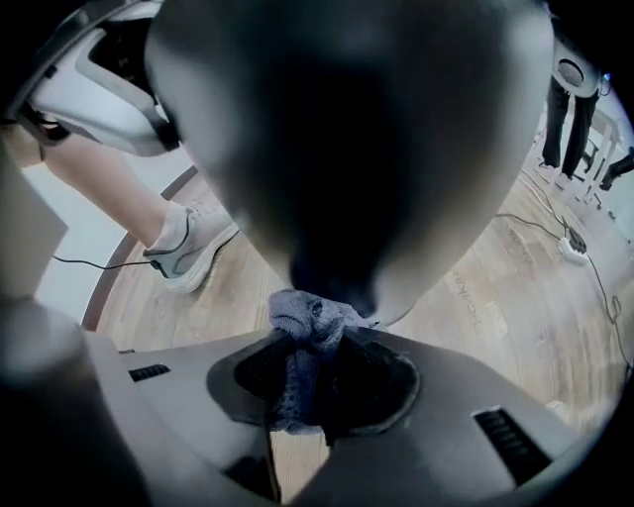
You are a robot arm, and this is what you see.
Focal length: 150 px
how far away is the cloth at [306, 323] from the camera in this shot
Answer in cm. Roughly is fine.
10cm

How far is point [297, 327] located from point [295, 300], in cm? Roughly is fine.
2cm

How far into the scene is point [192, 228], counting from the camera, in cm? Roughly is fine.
23cm

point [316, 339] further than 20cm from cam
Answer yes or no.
no

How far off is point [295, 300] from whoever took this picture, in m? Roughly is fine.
0.10m

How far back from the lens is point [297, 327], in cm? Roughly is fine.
10cm

